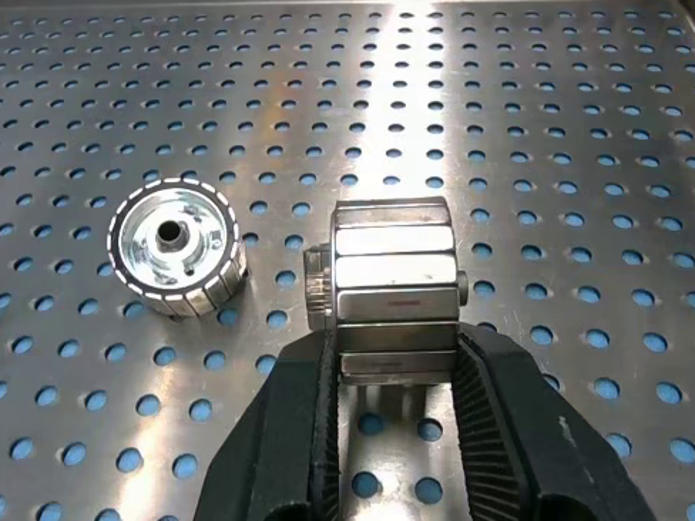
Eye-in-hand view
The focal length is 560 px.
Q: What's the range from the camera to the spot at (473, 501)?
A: 85 mm
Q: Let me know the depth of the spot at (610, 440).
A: 137 mm
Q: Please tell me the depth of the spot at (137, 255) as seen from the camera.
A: 151 mm
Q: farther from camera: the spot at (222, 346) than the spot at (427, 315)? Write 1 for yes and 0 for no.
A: 1
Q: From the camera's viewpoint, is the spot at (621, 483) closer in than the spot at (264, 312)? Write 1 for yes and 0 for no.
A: 1
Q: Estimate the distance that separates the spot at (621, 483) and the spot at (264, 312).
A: 116 mm
